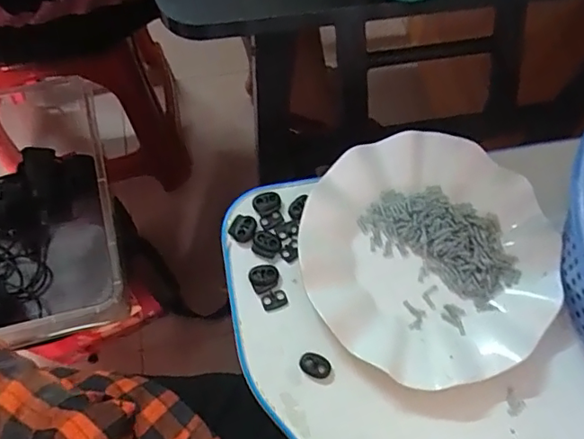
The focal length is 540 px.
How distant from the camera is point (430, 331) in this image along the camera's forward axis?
375mm

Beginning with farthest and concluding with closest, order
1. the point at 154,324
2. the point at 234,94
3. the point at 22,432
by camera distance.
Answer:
the point at 234,94
the point at 154,324
the point at 22,432

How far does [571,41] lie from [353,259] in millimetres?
578

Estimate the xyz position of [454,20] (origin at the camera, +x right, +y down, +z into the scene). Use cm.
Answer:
(21.0, -25.8, 69.7)

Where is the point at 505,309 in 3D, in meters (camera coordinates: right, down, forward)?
(0.151, 0.064, 0.379)

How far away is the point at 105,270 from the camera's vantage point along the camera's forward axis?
0.716 m

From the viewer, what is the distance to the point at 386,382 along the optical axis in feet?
1.192

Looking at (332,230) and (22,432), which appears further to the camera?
(332,230)

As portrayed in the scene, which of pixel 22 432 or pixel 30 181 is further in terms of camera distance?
pixel 30 181

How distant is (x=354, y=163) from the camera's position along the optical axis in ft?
1.366

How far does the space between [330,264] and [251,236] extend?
6.5 centimetres

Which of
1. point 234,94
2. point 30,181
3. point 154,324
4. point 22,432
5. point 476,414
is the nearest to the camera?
point 22,432

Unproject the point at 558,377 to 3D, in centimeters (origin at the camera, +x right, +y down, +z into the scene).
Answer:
(18.6, 11.0, 37.6)

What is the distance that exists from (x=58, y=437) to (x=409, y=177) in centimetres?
29.9

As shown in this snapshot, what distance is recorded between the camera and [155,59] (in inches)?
48.52

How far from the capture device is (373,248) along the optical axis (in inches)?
15.89

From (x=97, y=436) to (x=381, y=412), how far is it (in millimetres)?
179

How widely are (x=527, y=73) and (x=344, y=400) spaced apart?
65.8 cm

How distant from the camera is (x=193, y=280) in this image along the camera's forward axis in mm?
1086

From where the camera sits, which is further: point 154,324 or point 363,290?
point 154,324

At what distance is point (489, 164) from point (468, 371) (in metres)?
0.160

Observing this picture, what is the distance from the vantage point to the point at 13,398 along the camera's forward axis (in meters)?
0.320

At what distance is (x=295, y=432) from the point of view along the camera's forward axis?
0.358 meters
